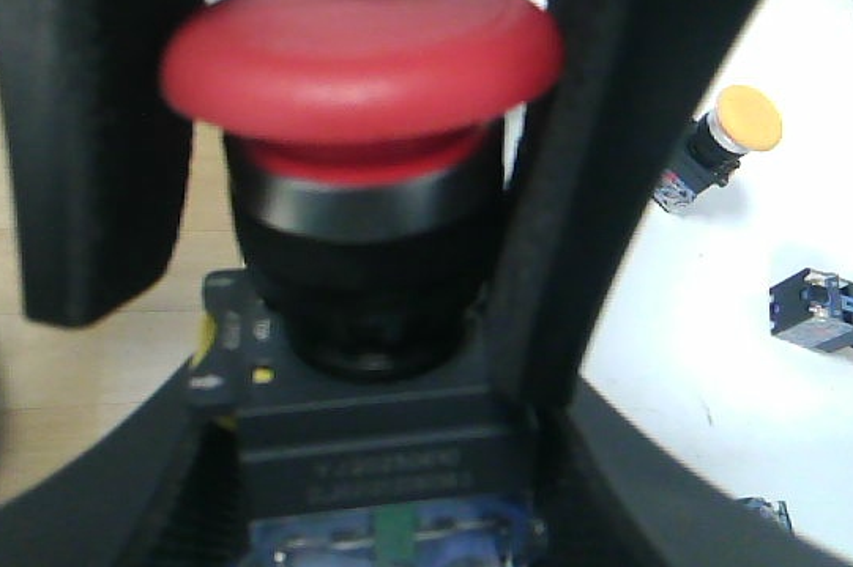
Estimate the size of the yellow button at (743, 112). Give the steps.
Actual size ≈ 3.7 cm
Opposite edges: (722, 91), (775, 144)
Apparent size = sqrt((775 - 722)^2 + (144 - 91)^2) = 75 px
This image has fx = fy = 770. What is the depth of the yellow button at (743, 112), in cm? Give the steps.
Depth = focal length * actual size / apparent size = 770 * 3.7 / 75 = 38.0 cm
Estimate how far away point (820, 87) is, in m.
0.545
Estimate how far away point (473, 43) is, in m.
0.064
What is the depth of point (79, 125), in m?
0.062
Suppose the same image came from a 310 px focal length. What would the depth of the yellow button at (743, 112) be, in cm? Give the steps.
Depth = focal length * actual size / apparent size = 310 * 3.7 / 75 = 15.3 cm
